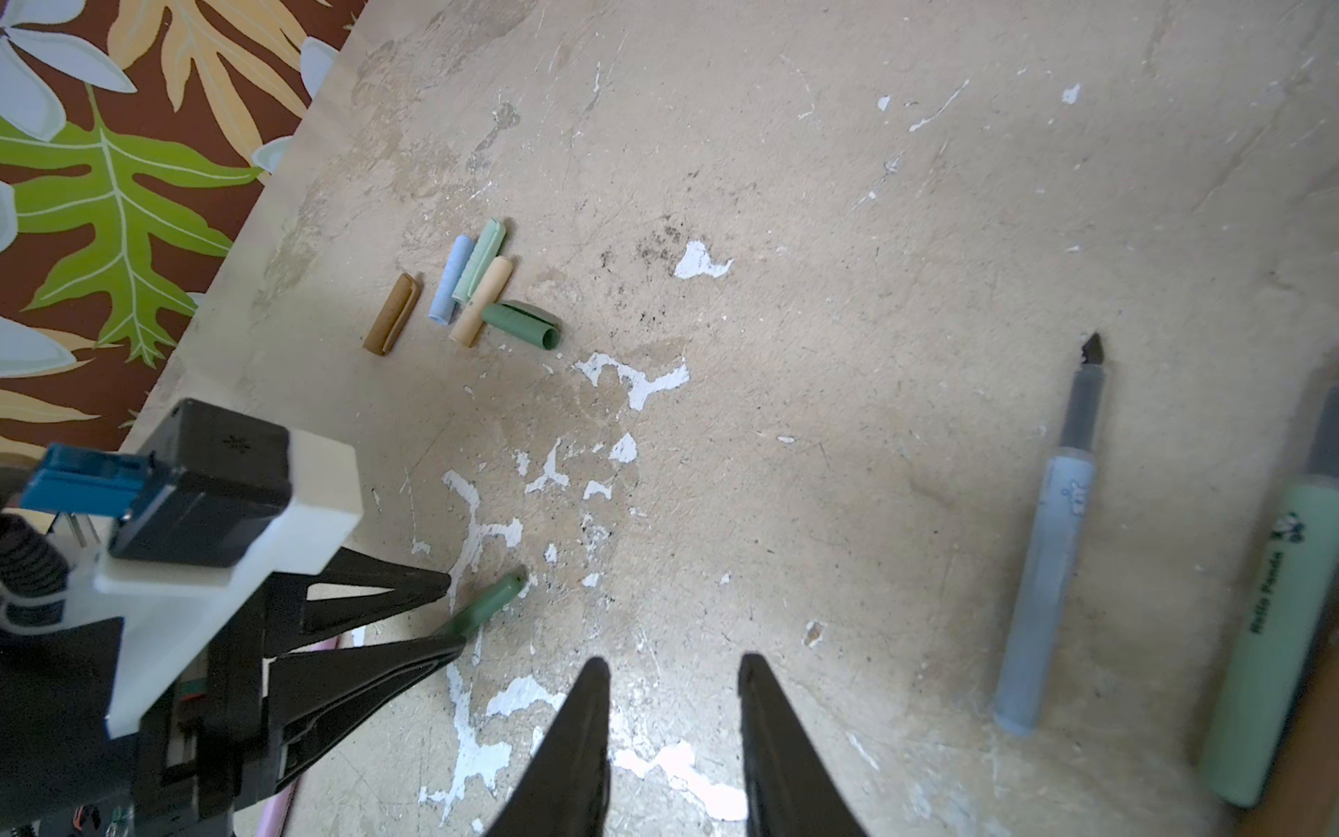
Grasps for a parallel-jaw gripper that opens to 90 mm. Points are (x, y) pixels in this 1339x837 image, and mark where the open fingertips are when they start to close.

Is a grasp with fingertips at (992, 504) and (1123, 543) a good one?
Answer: Yes

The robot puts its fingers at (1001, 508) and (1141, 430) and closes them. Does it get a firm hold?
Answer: No

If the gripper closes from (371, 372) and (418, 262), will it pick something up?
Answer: Yes

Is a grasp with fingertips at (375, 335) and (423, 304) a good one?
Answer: No

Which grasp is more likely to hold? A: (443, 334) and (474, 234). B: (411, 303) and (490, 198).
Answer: A

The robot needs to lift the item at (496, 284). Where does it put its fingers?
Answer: [[487, 349], [519, 248]]

